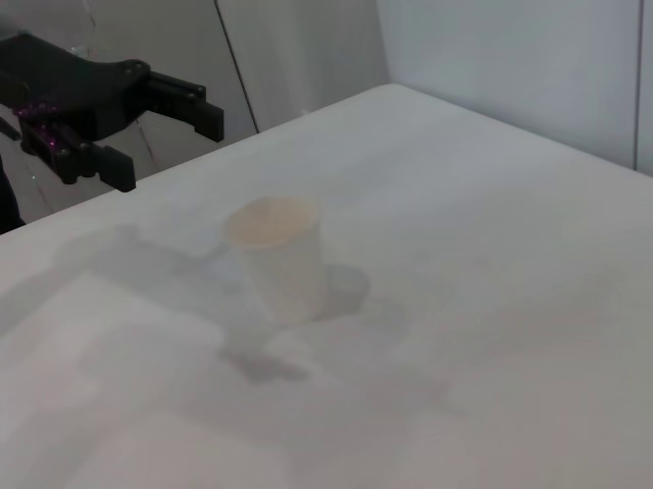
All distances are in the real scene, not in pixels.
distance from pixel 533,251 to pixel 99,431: 0.346 metres
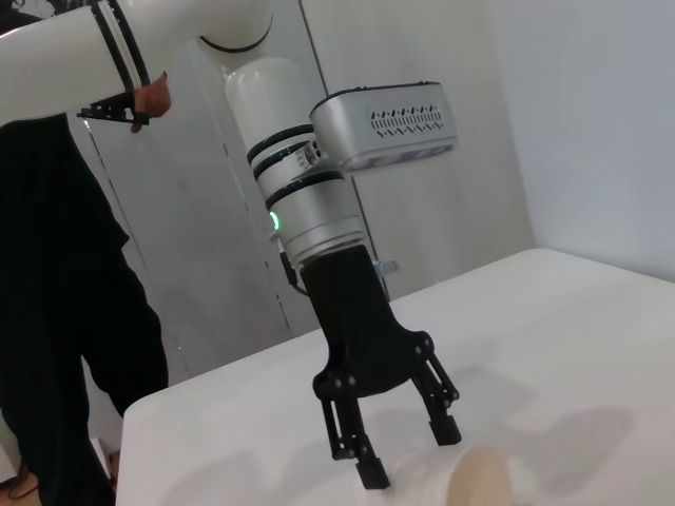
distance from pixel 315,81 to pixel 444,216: 0.745 metres
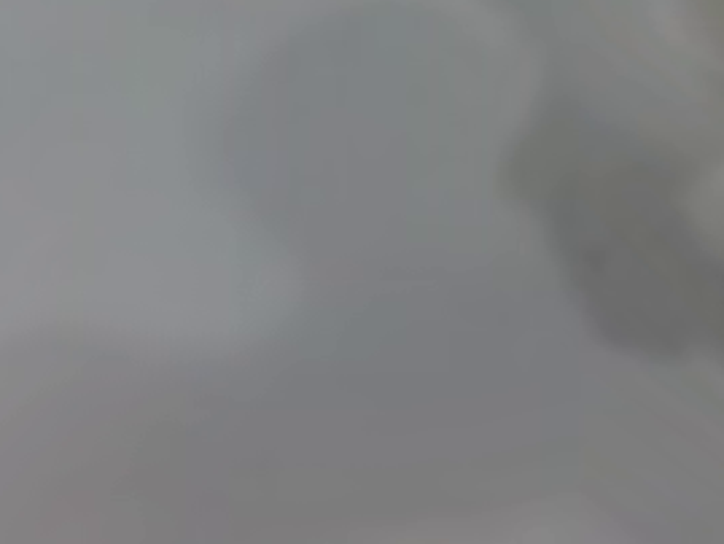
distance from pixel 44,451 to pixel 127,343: 0.025 metres
